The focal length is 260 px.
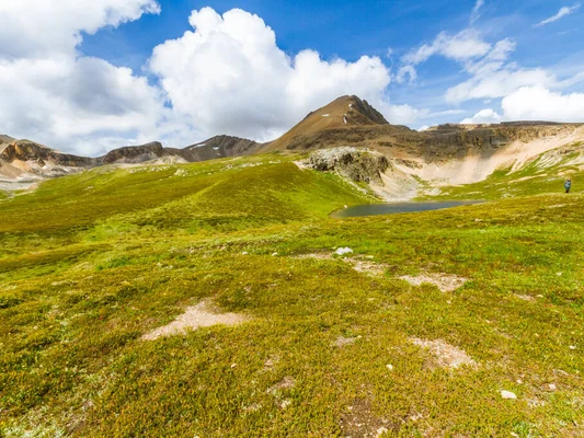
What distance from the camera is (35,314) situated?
1654cm

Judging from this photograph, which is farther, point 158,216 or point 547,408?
point 158,216

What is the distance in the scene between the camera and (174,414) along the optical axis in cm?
875

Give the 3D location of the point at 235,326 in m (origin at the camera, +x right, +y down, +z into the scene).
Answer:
(-2.94, 5.71, 14.03)

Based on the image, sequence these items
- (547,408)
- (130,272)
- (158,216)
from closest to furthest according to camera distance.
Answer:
1. (547,408)
2. (130,272)
3. (158,216)

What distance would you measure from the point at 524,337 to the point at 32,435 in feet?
60.9

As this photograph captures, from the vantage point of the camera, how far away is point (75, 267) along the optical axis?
36.2 meters

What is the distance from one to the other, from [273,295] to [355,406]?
33.0ft

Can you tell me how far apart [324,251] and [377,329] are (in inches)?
664

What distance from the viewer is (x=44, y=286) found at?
22.0m

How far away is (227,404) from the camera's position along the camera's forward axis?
29.3ft

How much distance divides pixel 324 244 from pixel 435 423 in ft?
80.3

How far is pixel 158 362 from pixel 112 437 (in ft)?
11.5

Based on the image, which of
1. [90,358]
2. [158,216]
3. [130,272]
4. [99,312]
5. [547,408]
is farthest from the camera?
[158,216]

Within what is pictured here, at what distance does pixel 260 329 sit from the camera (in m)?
13.6

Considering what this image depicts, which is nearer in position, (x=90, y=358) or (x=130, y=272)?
(x=90, y=358)

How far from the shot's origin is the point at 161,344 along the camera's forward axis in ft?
42.0

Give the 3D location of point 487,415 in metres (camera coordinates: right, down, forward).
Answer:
(5.94, 5.99, 7.74)

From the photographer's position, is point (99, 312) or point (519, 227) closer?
point (99, 312)

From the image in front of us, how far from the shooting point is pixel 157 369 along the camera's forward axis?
11128 millimetres

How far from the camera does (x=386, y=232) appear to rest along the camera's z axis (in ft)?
116

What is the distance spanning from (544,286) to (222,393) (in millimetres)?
19543

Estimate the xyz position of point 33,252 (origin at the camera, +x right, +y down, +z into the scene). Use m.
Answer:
(-46.58, 6.18, 50.07)
